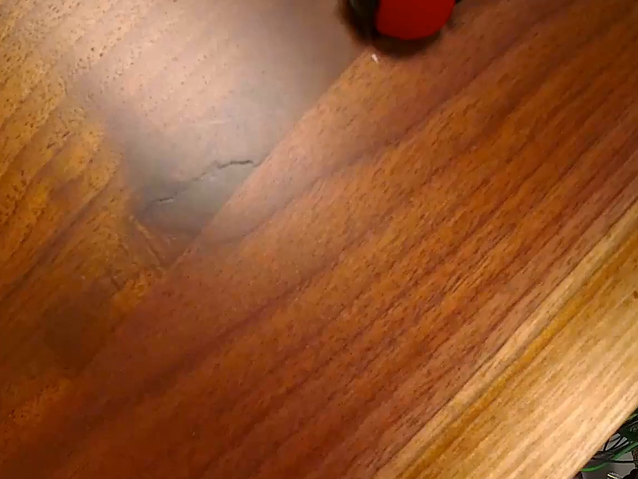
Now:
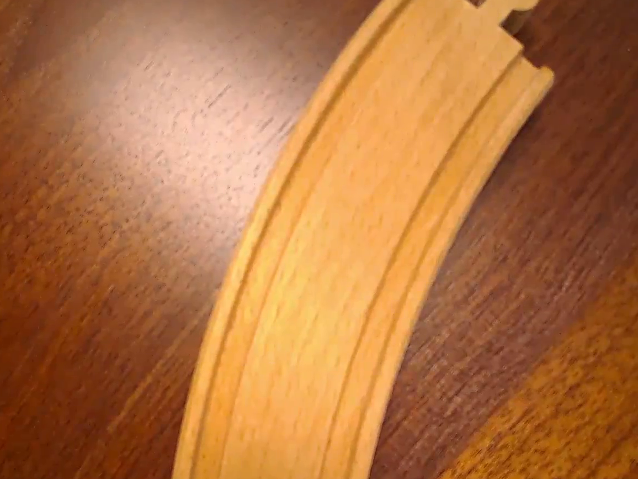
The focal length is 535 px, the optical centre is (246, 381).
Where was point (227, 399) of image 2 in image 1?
out of view
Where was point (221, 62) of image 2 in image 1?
out of view
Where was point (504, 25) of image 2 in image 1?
out of view
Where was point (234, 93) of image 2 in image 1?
out of view
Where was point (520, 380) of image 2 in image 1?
out of view
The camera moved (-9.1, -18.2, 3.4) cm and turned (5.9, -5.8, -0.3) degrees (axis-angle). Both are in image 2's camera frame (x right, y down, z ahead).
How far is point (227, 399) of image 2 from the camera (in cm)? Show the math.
In image 1: out of view, so can't triangulate
Depth ~ 10.9 cm
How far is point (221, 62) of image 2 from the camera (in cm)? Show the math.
In image 1: out of view, so can't triangulate
Depth ~ 12.1 cm
